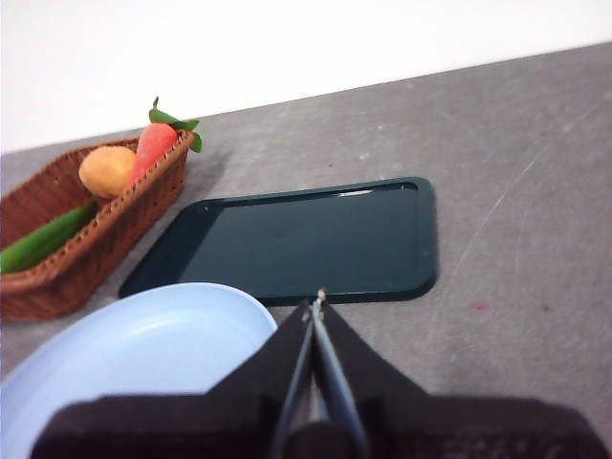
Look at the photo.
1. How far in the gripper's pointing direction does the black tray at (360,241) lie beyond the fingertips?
22.8 cm.
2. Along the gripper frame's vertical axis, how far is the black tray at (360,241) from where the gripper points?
Down 6.9 cm.
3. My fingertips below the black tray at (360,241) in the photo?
Yes.
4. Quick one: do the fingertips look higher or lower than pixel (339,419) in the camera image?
Higher.
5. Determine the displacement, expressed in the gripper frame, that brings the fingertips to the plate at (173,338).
Left 10.5 cm, then down 12.1 cm, then forward 16.6 cm.
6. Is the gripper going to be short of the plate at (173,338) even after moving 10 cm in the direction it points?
Yes.
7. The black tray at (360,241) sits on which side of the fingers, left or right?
Right.
